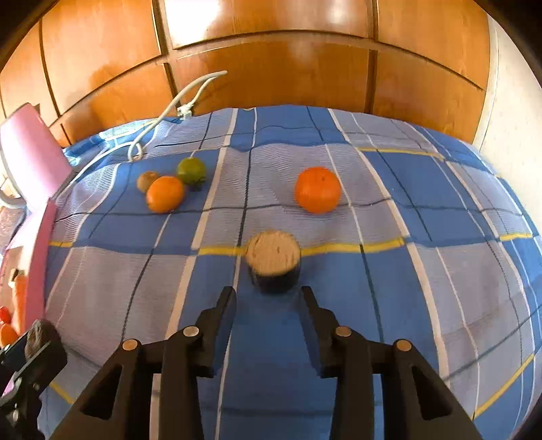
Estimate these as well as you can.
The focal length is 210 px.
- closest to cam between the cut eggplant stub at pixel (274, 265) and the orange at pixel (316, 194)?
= cut eggplant stub
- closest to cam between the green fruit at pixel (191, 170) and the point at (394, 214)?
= point at (394, 214)
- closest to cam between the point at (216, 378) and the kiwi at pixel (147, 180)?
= point at (216, 378)
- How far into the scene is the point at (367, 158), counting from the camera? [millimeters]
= 216
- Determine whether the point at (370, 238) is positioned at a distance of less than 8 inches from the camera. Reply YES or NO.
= YES
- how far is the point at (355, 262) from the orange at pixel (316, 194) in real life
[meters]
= 0.059
